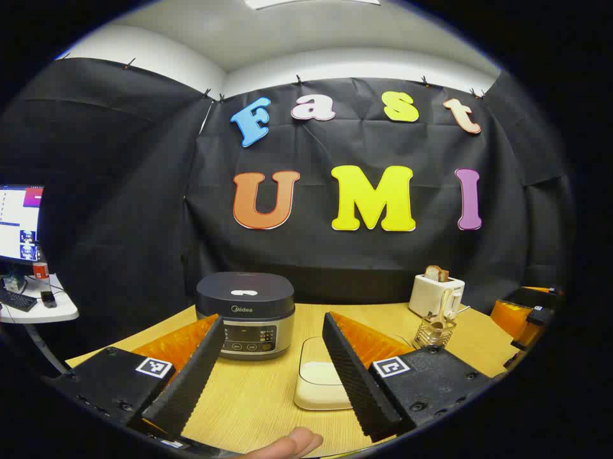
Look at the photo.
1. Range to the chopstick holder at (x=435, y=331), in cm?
28.0
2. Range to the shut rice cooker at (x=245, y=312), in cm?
30.4
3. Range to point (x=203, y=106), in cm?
92.4
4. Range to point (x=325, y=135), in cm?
81.1
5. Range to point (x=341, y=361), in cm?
9.2
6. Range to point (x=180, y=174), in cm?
84.6
